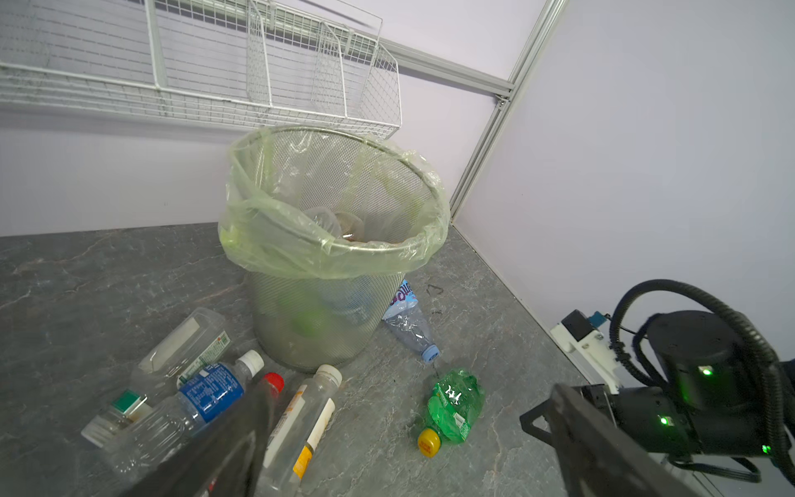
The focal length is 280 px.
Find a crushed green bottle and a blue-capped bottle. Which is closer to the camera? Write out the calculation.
Crushed green bottle: pixel (456, 399), depth ≈ 46.4 cm
Blue-capped bottle: pixel (404, 318), depth ≈ 54.5 cm
Depths: 46.4 < 54.5
Closer to the camera: crushed green bottle
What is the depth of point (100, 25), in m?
0.366
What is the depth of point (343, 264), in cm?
27.0
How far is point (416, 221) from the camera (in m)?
0.421
